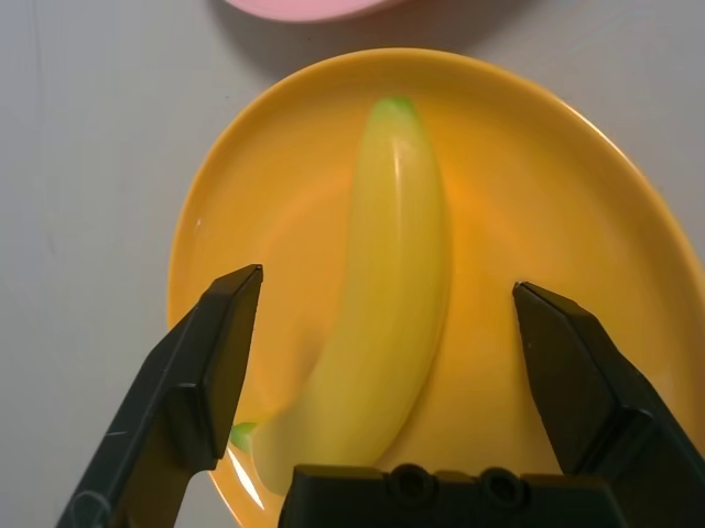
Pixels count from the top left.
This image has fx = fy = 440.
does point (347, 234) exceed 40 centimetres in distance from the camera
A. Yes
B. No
B
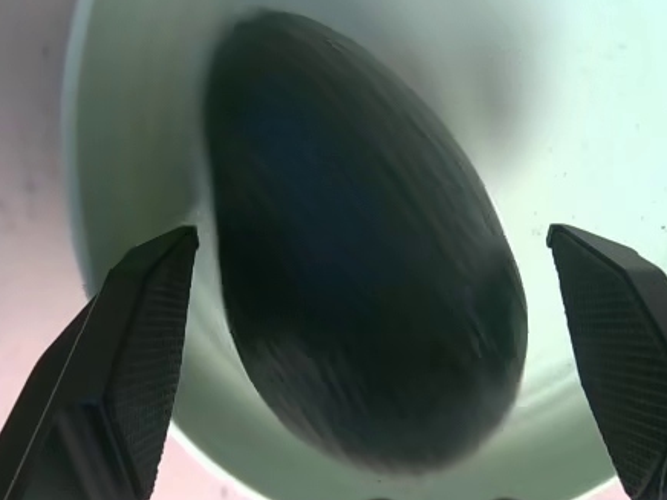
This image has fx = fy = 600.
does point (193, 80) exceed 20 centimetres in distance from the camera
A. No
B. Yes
A
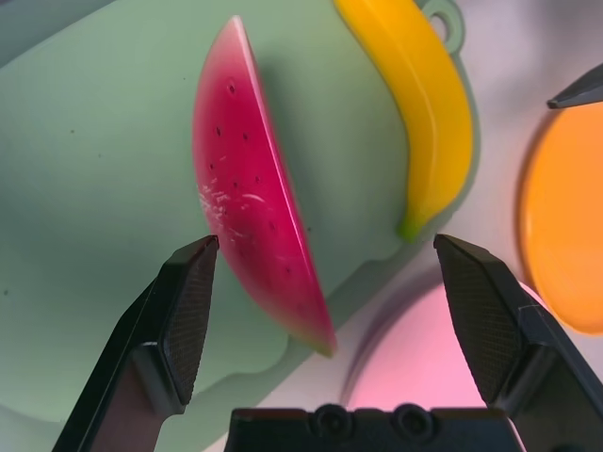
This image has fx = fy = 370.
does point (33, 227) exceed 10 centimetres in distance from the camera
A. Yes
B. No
A
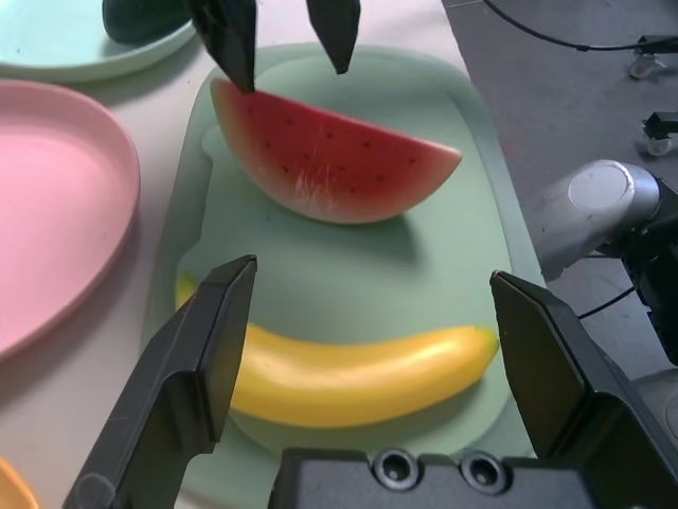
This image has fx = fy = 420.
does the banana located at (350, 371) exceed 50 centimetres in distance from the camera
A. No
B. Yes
A
